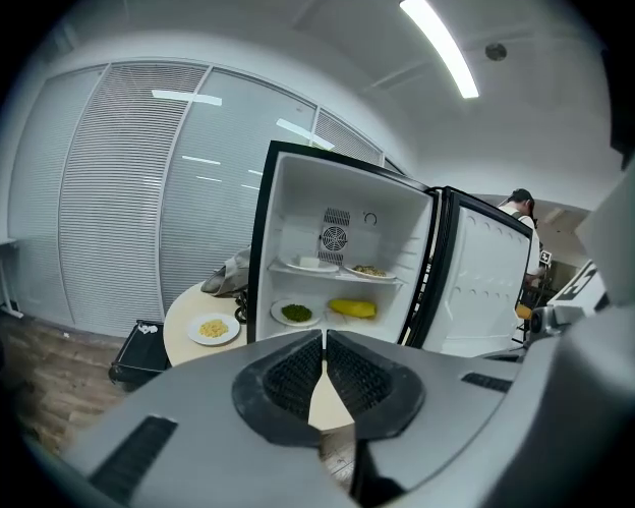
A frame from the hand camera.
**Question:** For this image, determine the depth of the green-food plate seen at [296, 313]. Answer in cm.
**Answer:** 43.9 cm

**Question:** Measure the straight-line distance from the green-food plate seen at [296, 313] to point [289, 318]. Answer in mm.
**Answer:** 32 mm

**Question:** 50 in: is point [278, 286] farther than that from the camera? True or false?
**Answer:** False

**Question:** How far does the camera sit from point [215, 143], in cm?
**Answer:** 88.7 cm

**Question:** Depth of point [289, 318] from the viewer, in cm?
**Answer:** 41.2 cm

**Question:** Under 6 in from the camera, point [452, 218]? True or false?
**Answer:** False

